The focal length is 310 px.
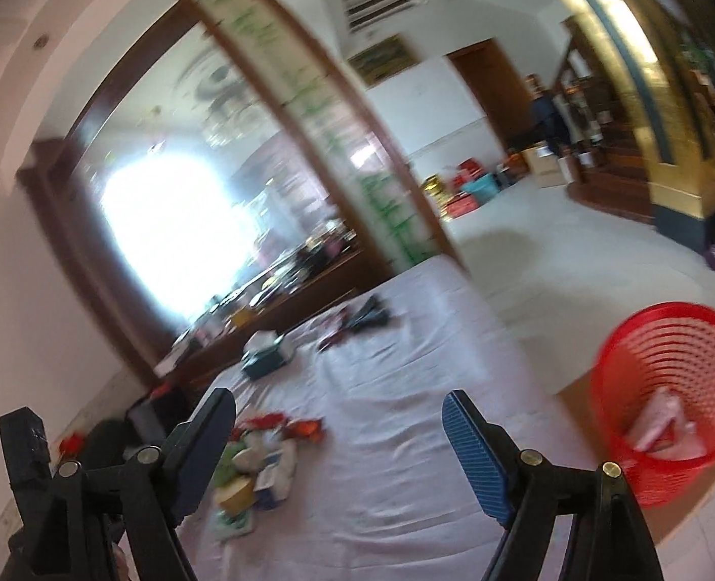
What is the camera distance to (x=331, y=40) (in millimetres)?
2850

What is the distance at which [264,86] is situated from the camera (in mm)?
902

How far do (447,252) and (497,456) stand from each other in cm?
113.1

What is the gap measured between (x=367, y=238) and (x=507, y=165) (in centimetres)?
372.0

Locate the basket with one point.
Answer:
(668,363)

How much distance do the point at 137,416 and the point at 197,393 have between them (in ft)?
1.171

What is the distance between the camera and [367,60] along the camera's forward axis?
360.8 centimetres

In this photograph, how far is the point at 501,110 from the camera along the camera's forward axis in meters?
3.792

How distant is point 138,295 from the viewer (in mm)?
1424

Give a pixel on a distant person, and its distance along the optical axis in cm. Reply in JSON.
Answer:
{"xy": [547, 115], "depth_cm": 199.0}

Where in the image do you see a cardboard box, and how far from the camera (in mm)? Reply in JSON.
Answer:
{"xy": [577, 393], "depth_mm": 282}

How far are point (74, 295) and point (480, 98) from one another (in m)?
5.215

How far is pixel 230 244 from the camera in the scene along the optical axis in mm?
1593

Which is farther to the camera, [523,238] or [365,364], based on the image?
[523,238]

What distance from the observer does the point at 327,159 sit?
1.082 meters

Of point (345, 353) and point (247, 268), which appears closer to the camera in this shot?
point (345, 353)

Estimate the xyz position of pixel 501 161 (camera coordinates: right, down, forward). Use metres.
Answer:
(2.136, -1.904, 3.944)

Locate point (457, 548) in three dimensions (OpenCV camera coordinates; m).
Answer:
(0.093, 0.223, 0.192)

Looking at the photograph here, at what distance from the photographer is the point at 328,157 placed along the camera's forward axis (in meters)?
1.103

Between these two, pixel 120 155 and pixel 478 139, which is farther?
pixel 478 139
